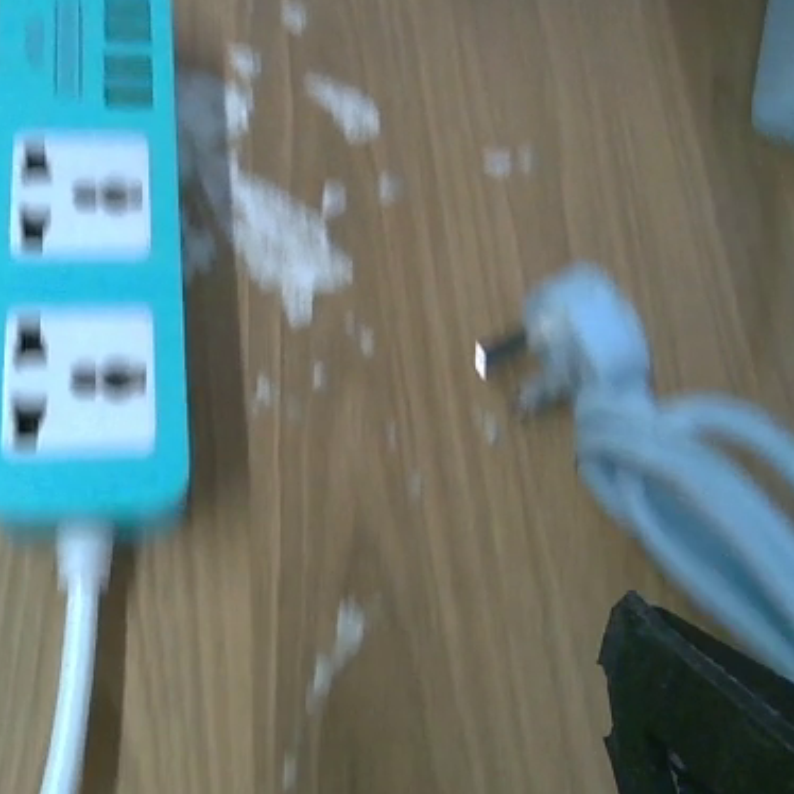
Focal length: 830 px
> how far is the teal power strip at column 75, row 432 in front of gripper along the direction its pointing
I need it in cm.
about 8.8 centimeters
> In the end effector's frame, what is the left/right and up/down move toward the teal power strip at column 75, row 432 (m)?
0.045 meters to the left / 0.021 meters down
